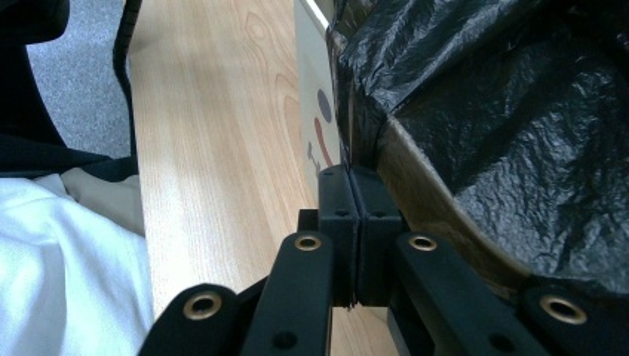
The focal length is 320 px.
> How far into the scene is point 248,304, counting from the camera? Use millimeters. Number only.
62
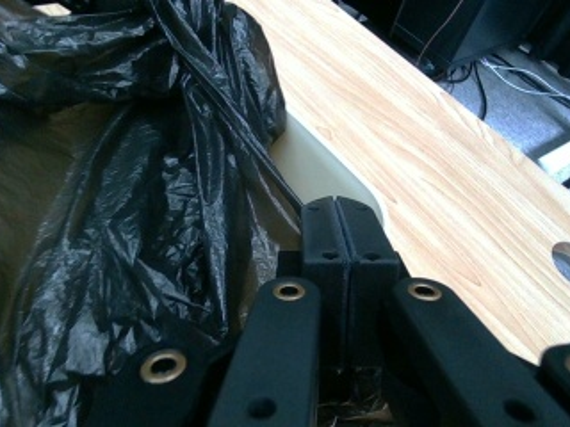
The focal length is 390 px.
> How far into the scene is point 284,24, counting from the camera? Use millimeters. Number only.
503
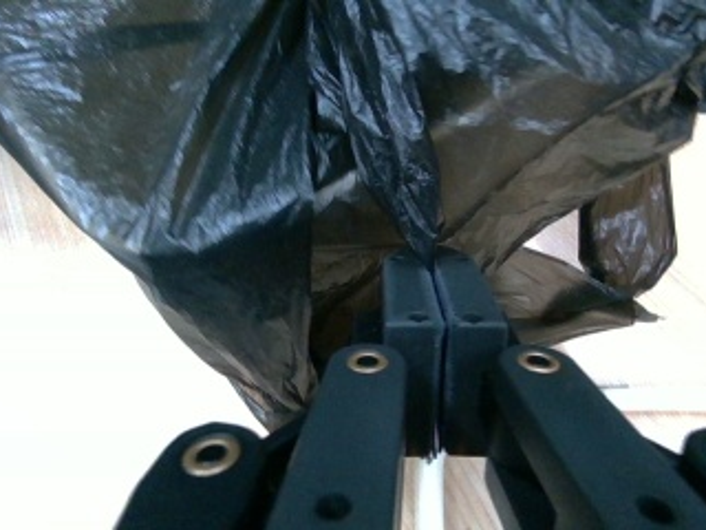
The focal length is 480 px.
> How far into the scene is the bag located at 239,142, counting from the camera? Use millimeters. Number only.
87
